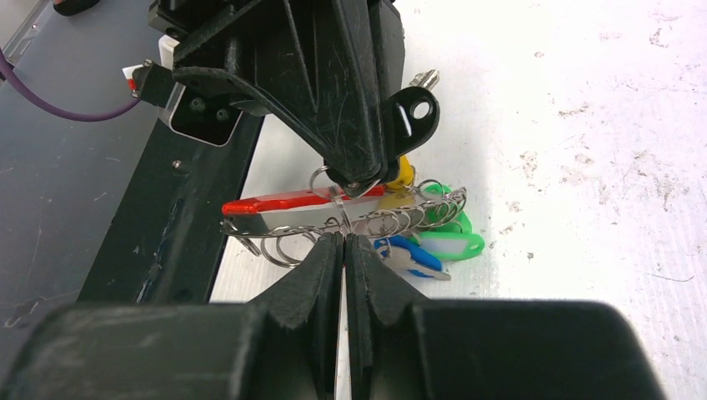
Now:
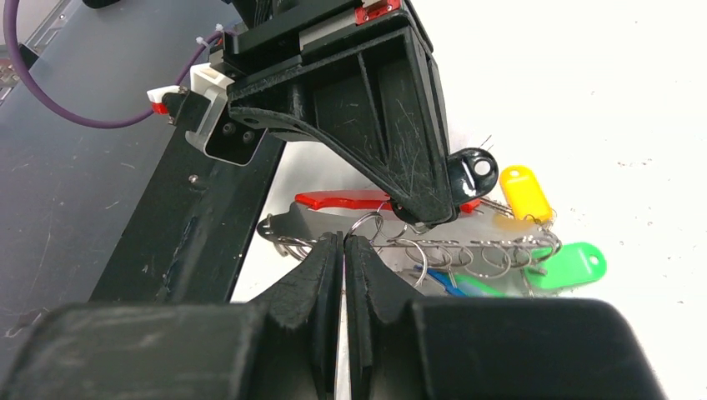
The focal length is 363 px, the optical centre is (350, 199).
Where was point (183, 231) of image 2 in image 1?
[170, 212]
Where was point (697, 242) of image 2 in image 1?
[626, 172]
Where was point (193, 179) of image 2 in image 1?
[177, 164]
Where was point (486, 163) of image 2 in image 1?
[425, 104]
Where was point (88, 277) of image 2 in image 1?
[82, 264]
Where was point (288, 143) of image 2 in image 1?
[265, 124]
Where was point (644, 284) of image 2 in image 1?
[584, 212]
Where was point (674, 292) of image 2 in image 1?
[608, 216]
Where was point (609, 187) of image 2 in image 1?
[553, 133]
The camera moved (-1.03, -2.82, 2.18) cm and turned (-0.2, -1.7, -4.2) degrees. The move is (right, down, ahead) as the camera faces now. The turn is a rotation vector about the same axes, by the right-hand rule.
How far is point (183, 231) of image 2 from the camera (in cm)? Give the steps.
Same point in image 1: (170, 212)
Lens distortion: small
Without the rotation = (170, 212) rotated by (0.2, 1.7, 4.2) degrees = (183, 198)
Parallax in y = 198 − 231 = -33 px
Pixels from centre = 198 − 199 = -1 px
Depth = (focal length × move down − pixels from centre × move ahead) / parallax = (363 × (-2.82) − (-1) × 2.18) / (-33) = (-1023.66 − (-2.18)) / (-33) = -1021.48 / (-33) = 31.0 cm
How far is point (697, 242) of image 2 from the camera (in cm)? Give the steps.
Same point in image 1: (626, 172)
Lens distortion: small
Without the rotation = (626, 172) rotated by (0.2, 1.7, 4.2) degrees = (645, 191)
Parallax in x = 645 − 697 = -52 px
Pixels from centre = 645 − 350 = 295 px
Depth = (focal length × move right − pixels from centre × move ahead) / parallax = (363 × (-1.03) − 295 × 2.18) / (-52) = (-373.89 − 643.1) / (-52) = -1016.99 / (-52) = 19.6 cm
